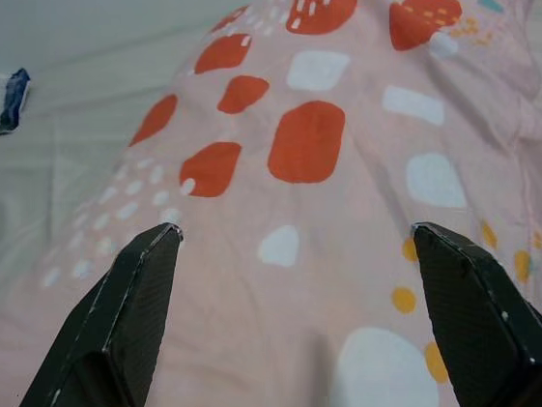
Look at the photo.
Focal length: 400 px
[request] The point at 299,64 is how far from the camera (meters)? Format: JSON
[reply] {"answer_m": 0.316}
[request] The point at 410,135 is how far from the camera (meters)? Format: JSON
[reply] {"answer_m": 0.248}
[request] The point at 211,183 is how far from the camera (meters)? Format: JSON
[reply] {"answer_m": 0.257}
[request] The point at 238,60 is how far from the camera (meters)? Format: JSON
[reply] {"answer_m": 0.339}
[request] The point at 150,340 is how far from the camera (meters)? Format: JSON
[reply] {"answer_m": 0.086}
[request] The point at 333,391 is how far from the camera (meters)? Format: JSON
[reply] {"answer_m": 0.174}
